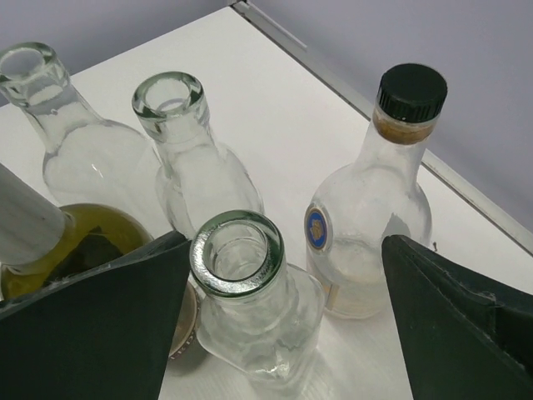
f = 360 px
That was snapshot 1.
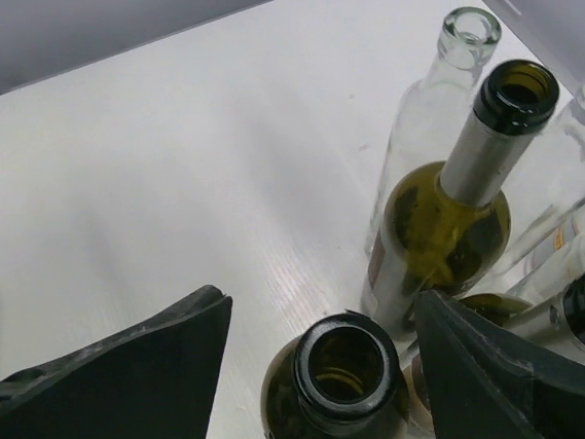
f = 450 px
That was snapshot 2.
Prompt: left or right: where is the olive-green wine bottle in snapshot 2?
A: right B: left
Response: A: right

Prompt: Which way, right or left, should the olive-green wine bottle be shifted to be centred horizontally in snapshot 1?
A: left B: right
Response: B: right

